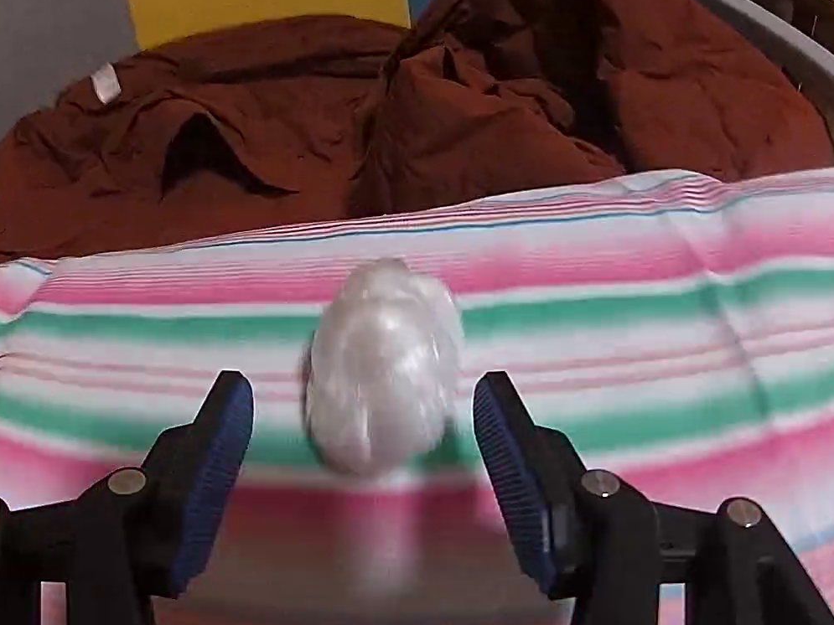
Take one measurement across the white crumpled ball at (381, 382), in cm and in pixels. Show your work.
True size: about 6.3 cm
Endpoints: (376, 476), (389, 259)
Size in pixels = sqrt((389 - 376)^2 + (476 - 259)^2) = 217 px
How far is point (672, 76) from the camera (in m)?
0.40
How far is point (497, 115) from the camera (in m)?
0.31
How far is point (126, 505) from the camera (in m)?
0.07
